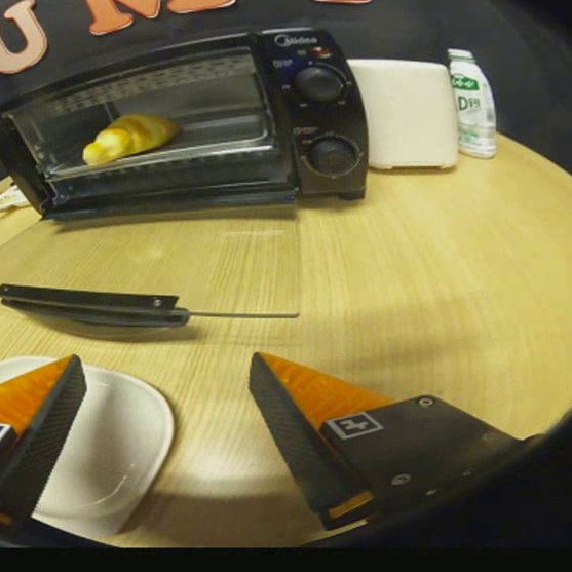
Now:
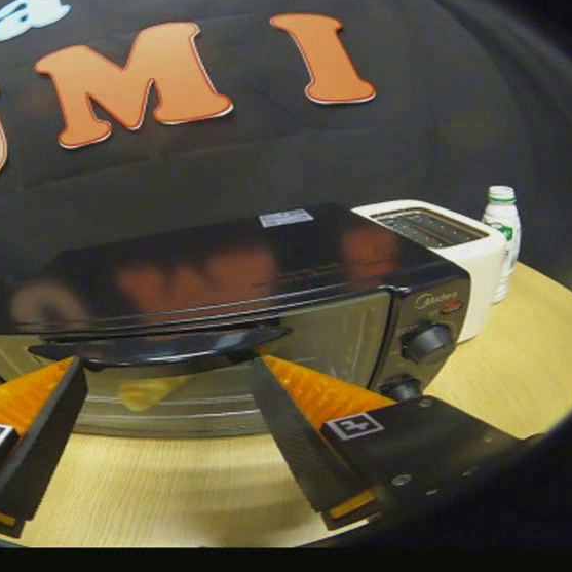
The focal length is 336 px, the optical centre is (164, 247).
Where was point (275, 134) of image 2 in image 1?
[277, 19]
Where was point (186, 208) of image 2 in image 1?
hidden
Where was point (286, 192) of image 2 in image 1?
hidden
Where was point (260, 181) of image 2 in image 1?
hidden
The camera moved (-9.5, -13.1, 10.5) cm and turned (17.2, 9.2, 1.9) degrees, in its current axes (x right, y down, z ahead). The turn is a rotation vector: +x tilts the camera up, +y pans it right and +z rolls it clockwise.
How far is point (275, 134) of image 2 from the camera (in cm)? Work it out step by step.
In image 1: (277, 19)
Lens distortion: too large to triangulate
Estimated depth ≈ 63.4 cm
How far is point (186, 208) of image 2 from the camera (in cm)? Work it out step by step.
In image 1: hidden, so can't triangulate
Estimated depth ≈ 72.6 cm
